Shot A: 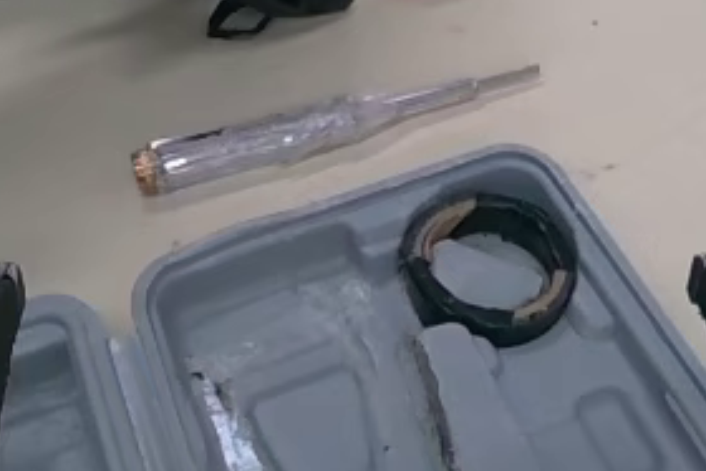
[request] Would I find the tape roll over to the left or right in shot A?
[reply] right
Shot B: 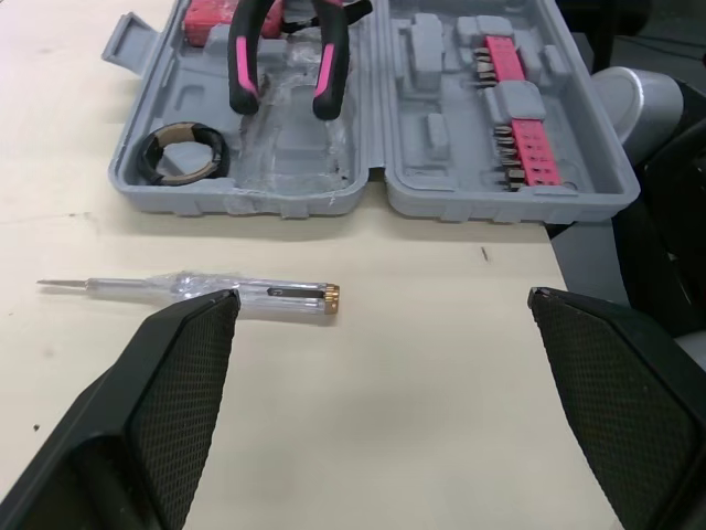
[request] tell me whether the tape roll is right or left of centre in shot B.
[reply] left
